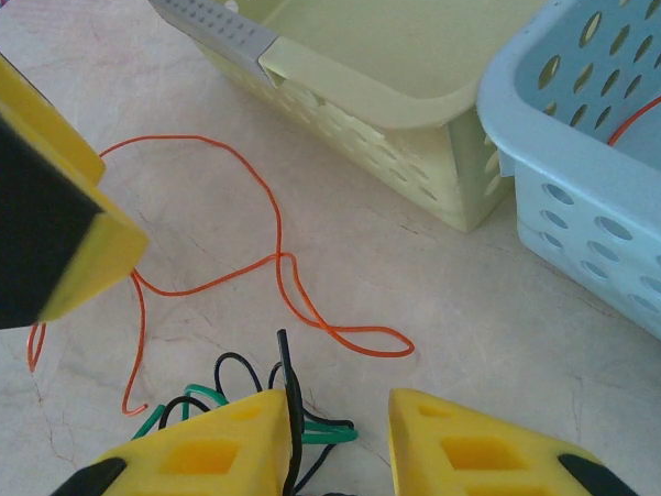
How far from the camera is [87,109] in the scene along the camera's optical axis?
305 mm

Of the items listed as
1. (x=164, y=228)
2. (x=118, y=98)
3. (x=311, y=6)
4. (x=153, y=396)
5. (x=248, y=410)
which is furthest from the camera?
(x=118, y=98)

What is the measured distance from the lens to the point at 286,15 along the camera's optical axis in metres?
0.263

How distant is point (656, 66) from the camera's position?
0.145 m

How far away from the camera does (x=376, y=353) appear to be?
164mm

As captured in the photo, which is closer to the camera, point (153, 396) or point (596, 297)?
point (596, 297)

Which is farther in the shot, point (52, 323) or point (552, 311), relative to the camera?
point (52, 323)

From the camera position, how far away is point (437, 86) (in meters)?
0.201

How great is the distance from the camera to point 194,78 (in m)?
0.275

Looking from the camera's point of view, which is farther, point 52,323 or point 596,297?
point 52,323

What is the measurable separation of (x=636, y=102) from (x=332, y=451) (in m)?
0.166

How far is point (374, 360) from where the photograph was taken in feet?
0.534

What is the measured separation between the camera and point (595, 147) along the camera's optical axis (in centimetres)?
7.8

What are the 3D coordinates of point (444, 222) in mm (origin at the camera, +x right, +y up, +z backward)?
(46, 10, -172)

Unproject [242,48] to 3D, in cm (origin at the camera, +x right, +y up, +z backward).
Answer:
(-2.7, 6.0, -13.1)

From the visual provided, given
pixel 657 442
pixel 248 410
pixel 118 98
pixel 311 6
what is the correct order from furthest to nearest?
pixel 118 98 > pixel 311 6 > pixel 657 442 > pixel 248 410

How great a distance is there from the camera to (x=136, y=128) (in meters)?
0.275

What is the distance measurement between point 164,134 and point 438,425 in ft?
0.804

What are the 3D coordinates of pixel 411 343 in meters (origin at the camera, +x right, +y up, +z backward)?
(0.030, -0.036, -0.160)

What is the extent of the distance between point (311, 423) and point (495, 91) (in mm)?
126

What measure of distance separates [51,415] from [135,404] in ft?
0.168

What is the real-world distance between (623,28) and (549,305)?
86mm

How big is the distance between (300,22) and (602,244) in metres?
0.217
